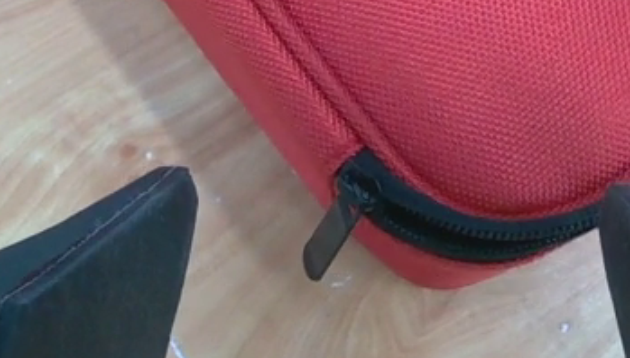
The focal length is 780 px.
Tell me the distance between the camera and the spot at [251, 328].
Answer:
260mm
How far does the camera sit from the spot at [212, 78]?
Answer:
278mm
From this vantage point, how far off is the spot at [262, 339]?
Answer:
259mm
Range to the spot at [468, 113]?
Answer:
172mm
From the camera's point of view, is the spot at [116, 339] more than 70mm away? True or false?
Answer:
True
